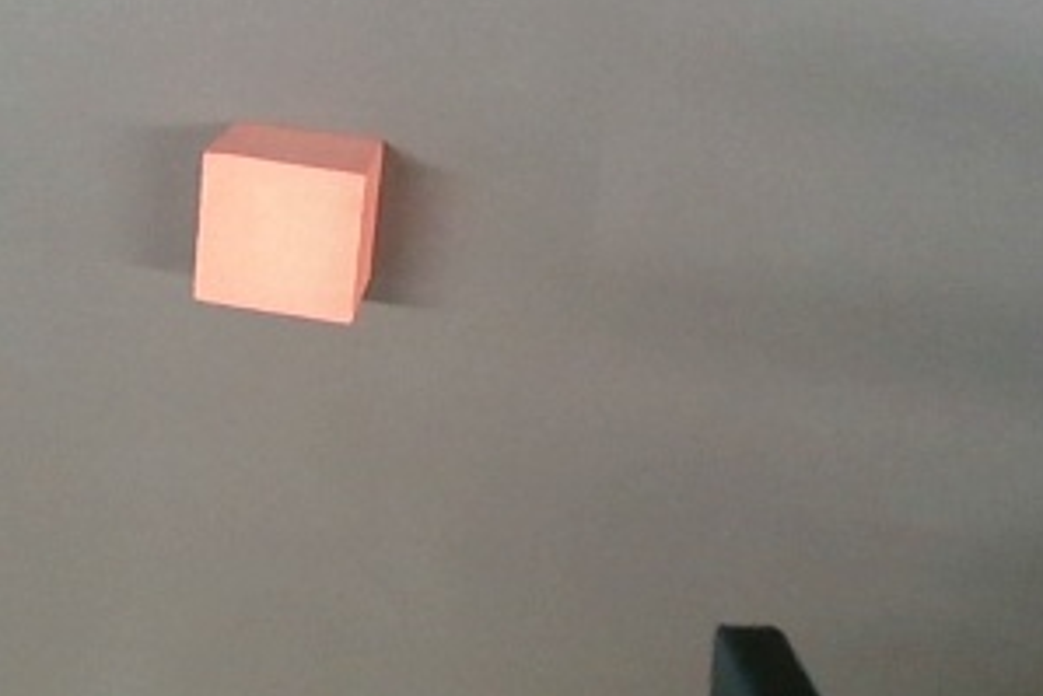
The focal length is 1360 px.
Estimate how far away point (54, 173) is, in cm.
57.8
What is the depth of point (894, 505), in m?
0.58
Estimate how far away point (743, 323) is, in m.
0.57
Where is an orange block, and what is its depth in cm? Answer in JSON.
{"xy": [292, 201], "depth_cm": 51.0}
